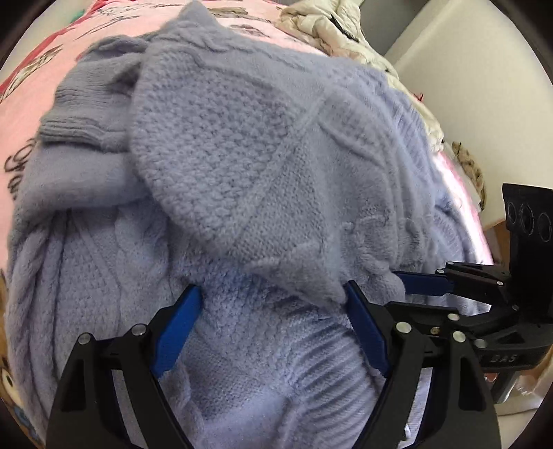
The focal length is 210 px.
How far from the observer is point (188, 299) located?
0.083 metres

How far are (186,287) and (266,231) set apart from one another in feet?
0.149

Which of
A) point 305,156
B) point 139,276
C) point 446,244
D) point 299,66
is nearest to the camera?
point 139,276

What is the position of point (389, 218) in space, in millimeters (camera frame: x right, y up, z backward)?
(72, 9, -121)

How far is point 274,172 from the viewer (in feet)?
0.316

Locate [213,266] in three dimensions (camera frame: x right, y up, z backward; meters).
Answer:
(-0.028, -0.015, -0.095)

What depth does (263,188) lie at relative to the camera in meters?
0.093

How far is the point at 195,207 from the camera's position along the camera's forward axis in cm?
8.3

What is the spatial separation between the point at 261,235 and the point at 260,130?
0.053 m

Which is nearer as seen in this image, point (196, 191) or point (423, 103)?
point (196, 191)

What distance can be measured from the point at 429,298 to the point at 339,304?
0.378 feet

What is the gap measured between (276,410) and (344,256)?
0.090m

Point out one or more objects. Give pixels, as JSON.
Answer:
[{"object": "lavender cable-knit sweater", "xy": [221, 165]}, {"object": "pale wall", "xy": [476, 90]}, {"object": "cream quilted jacket", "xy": [331, 27]}, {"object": "pink printed blanket", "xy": [31, 90]}]

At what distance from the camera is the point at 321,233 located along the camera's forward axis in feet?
0.325

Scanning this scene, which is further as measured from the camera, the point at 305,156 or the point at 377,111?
the point at 377,111

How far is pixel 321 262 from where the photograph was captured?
9.5cm

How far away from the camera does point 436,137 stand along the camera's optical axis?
298mm

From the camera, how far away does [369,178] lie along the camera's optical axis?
12.2 centimetres
